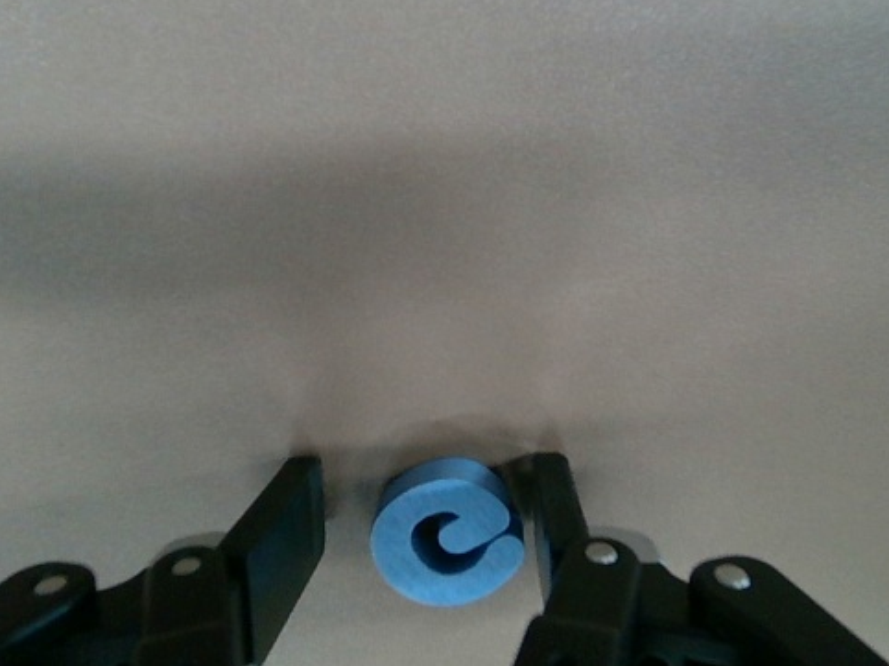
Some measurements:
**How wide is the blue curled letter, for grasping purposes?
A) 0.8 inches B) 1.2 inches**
B) 1.2 inches

